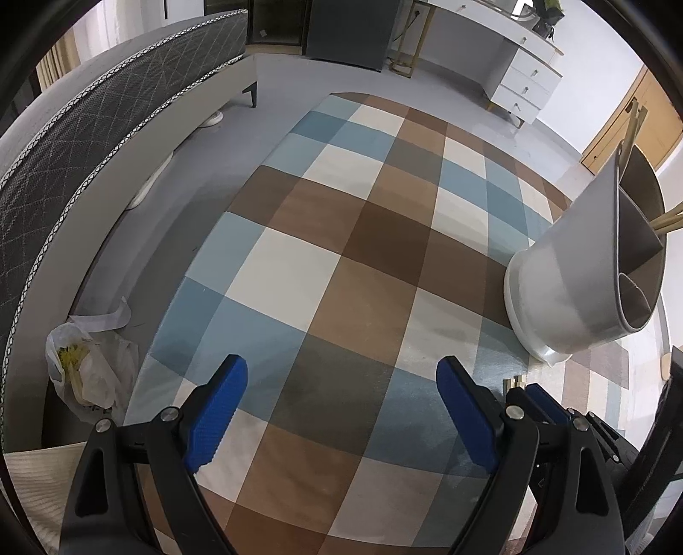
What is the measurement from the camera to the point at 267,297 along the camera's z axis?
6.86 inches

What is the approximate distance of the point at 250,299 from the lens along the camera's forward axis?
172 mm

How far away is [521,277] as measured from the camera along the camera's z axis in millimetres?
177

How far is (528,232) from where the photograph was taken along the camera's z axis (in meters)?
0.25

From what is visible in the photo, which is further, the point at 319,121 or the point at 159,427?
the point at 319,121

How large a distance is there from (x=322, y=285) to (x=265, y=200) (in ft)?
0.30

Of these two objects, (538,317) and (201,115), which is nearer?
(538,317)

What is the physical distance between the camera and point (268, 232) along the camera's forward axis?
0.19 m

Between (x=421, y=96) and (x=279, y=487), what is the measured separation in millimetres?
1573

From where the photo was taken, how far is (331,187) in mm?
222

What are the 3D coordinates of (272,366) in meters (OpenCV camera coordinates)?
(-0.043, 0.047, 0.157)

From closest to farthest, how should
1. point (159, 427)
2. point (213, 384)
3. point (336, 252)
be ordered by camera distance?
1. point (159, 427)
2. point (213, 384)
3. point (336, 252)

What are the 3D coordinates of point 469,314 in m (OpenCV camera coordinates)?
(0.103, 0.018, 0.192)

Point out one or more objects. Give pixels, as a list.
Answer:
- crumpled plastic bag [86,367]
- grey patterned sofa [86,141]

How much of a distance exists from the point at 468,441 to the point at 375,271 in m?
0.14

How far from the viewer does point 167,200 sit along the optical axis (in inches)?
23.24

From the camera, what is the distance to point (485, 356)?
0.18m

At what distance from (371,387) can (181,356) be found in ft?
0.42
